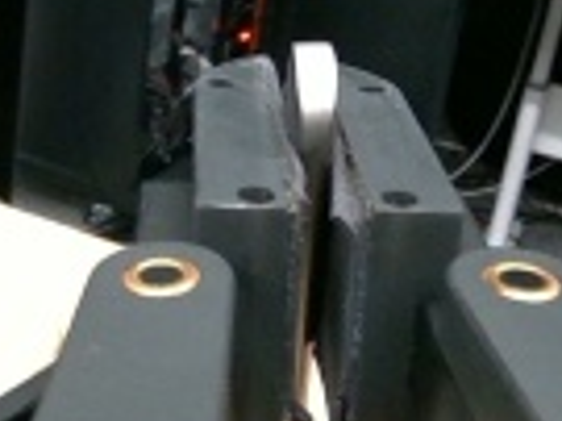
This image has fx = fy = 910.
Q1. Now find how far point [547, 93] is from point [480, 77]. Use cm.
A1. ~23.0 cm

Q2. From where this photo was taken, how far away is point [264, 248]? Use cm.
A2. ~8.1 cm

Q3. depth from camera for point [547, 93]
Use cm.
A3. ~179.3 cm

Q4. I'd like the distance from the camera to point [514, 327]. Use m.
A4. ~0.070 m

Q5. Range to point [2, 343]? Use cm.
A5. ~35.2 cm

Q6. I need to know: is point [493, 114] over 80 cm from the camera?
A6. yes

